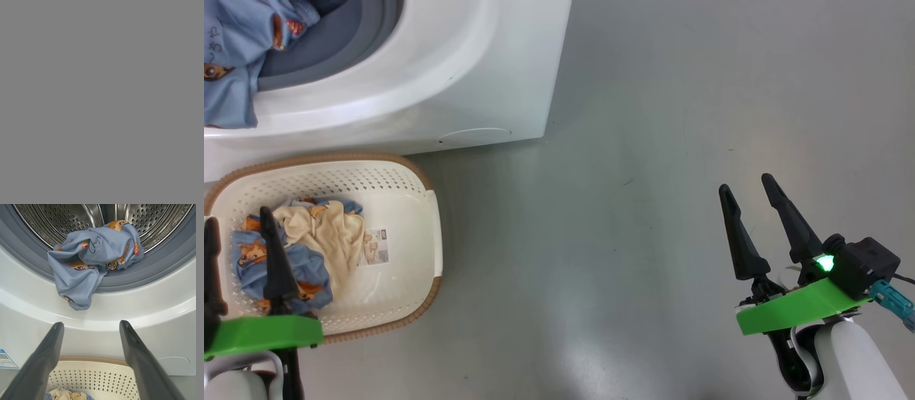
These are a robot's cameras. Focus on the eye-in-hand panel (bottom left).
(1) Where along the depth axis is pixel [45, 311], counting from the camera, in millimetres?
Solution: 252
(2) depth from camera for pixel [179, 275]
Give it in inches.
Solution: 8.2
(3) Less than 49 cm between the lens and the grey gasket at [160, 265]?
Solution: Yes.
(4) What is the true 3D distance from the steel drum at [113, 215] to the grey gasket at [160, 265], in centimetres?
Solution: 32.3
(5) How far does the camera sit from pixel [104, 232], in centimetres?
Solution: 20.9
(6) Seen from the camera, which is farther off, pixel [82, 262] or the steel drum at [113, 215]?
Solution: steel drum at [113, 215]
